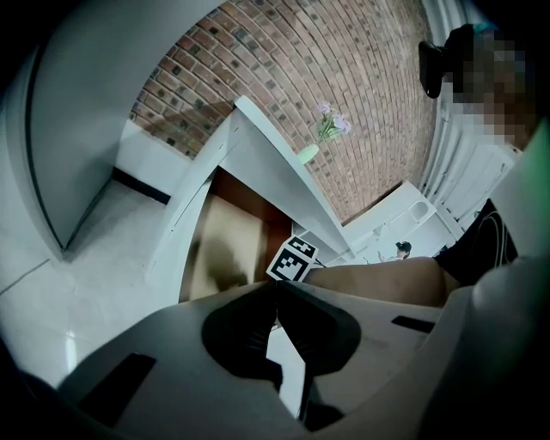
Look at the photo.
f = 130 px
[request] Compared with the spot at pixel [247, 150], is the spot at pixel [177, 217] farther from the camera? Write 1 for yes and 0 for no.
[reply] 1
[request] Estimate depth: the spot at pixel [181, 159]. Measure in mm. Leave out the unit.
[reply] 590
[request] Depth to the spot at pixel [298, 166], please. Measure in mm. Leave out the unit.
[reply] 155
[request] I'd like to know which is nearer the camera: the spot at pixel [230, 265] or the spot at pixel [345, 205].
[reply] spot at pixel [230, 265]
[request] I'd like the distance from the camera to the spot at pixel [223, 240]. Measure in mm. Leave out the unit.
[reply] 318
[request] Judging from the image, how far is the spot at pixel [223, 240] from the spot at pixel [177, 217]? Measure in mm. Leave out the unit.
[reply] 126
